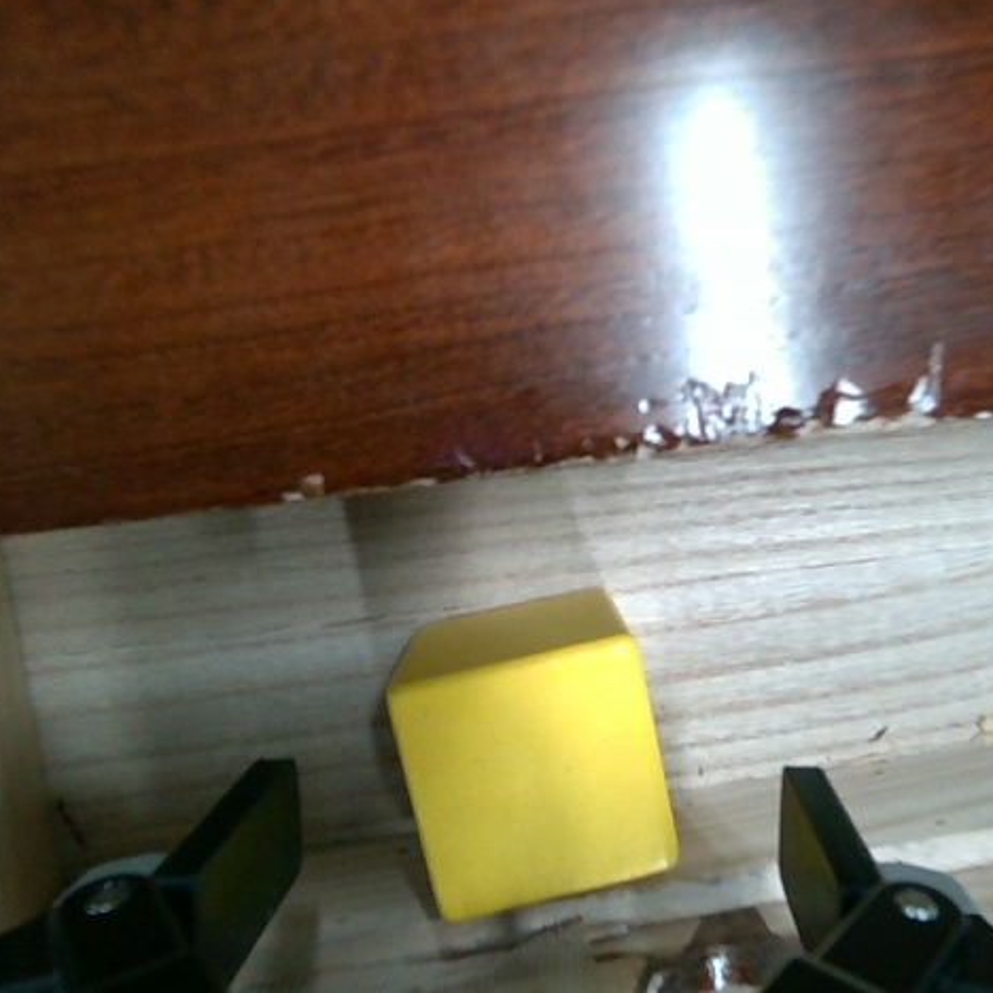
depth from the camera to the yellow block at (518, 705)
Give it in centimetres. 16.3 cm
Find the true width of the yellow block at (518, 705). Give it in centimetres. 5.0 cm
